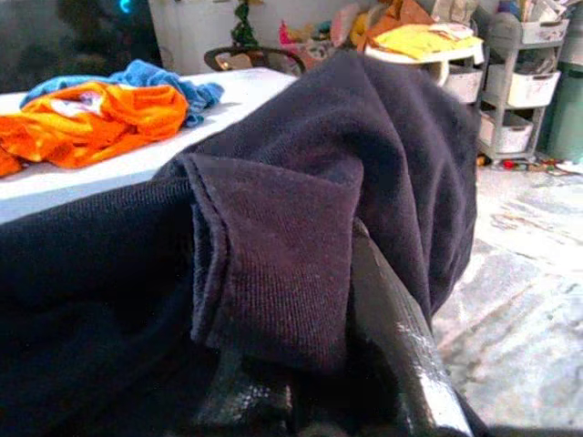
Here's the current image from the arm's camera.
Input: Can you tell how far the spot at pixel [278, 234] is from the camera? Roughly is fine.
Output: The camera is separated from the spot at pixel [278, 234] by 0.06 metres.
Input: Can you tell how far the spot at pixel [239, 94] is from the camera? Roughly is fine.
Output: The camera is separated from the spot at pixel [239, 94] by 0.86 metres.
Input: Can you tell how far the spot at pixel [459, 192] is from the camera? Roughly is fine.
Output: The camera is separated from the spot at pixel [459, 192] by 0.13 metres.
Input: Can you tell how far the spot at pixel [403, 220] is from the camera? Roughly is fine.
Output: The camera is separated from the spot at pixel [403, 220] by 0.10 metres.
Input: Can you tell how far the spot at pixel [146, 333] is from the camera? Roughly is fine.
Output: The camera is separated from the spot at pixel [146, 333] by 0.08 metres.
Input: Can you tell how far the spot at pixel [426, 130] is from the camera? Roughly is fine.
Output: The camera is separated from the spot at pixel [426, 130] by 0.12 metres.
